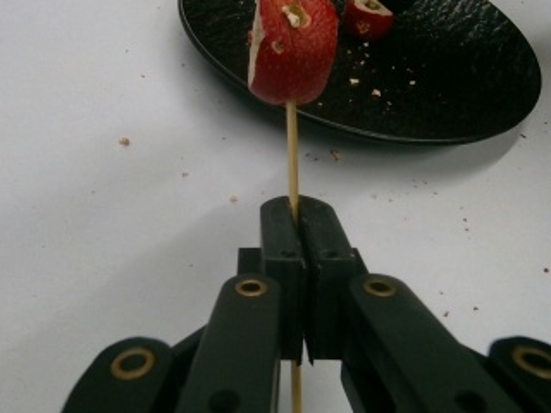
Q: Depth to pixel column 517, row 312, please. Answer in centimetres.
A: about 14.8 cm
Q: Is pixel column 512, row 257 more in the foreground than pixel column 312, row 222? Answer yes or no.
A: no
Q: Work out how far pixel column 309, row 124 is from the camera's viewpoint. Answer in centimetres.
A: about 18.9 cm
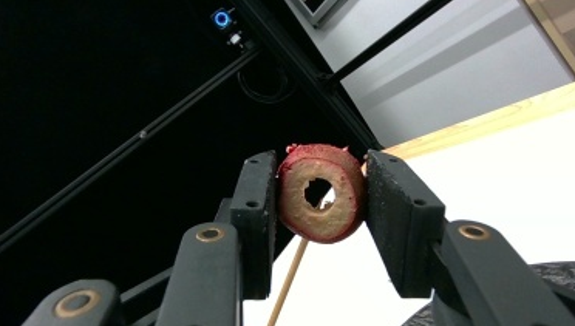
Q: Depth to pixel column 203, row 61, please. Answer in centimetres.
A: about 144.0 cm
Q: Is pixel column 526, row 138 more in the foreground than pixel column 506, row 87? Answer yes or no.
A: yes
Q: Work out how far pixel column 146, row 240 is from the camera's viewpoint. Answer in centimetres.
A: about 119.8 cm
